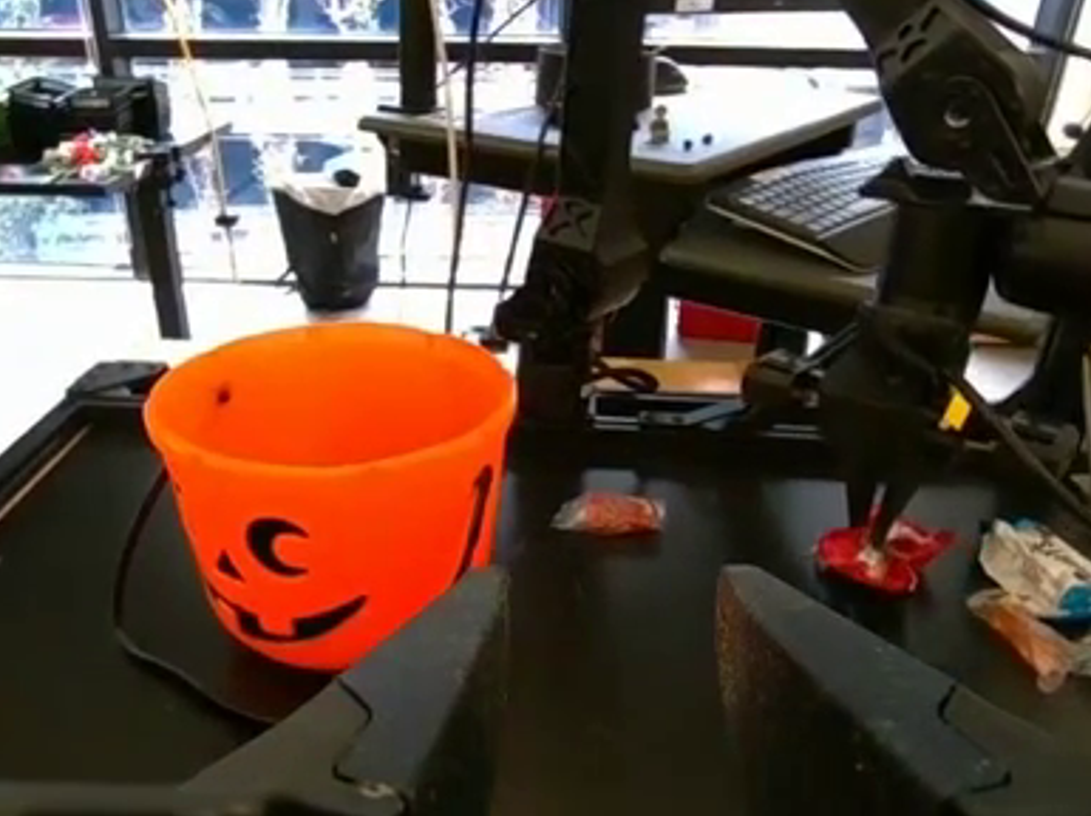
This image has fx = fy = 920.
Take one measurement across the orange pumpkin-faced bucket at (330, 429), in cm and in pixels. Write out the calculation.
Real size ≈ 15.6 cm
Opposite edges: (191, 540), (508, 425)
Apparent size = sqrt((508 - 191)^2 + (540 - 425)^2) = 337 px
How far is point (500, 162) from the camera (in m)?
1.03
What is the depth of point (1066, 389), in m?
0.63
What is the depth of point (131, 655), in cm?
47.5
